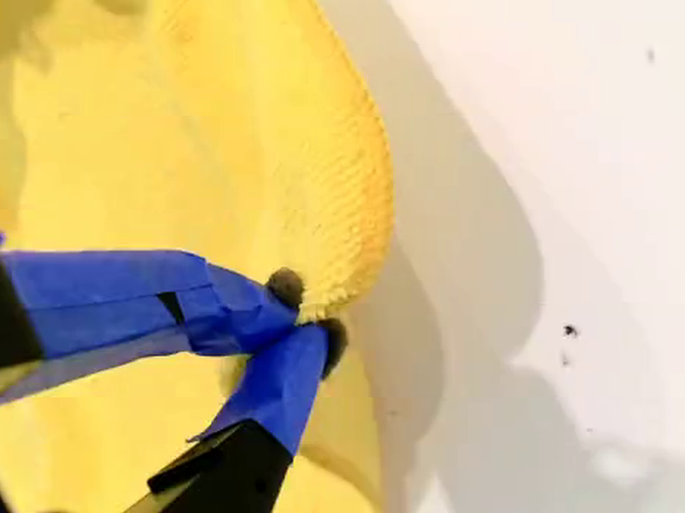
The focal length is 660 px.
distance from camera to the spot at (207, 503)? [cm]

8.7

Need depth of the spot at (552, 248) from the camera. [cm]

17.1

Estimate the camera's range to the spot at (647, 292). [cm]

16.1

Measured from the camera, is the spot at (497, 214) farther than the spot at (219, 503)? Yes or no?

yes

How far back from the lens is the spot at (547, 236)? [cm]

17.1

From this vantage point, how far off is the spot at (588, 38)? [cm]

16.1

